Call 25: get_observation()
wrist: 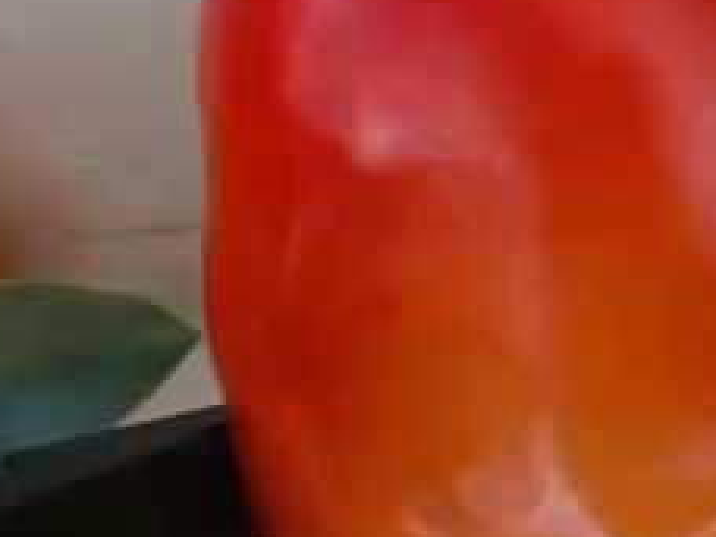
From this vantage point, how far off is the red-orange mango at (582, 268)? 7.3 cm
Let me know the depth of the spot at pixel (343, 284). 7.8 cm
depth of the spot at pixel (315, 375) 8.1 cm
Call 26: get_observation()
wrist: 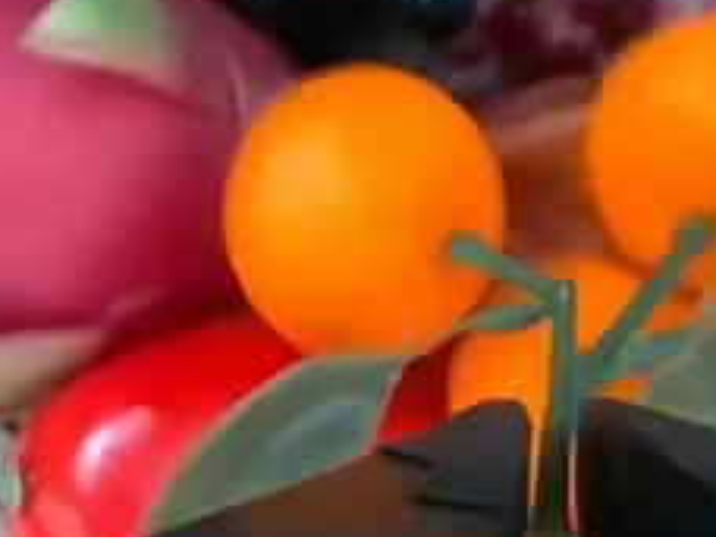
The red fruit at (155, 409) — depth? 13.0 cm
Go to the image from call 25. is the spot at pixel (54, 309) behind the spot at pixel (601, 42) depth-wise yes
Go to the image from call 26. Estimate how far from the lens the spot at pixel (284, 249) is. 12.7 cm
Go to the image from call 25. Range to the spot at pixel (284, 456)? 8.6 cm
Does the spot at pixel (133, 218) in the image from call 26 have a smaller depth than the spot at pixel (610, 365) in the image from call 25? no
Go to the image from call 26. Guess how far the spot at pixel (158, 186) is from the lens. 13.7 cm
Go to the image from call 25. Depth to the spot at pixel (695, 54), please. 7.1 cm
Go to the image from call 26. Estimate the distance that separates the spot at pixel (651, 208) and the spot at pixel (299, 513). 8.5 cm
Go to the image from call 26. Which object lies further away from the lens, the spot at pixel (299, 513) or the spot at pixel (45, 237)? the spot at pixel (45, 237)
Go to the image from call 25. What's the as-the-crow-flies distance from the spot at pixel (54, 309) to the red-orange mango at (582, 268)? 5.5 cm
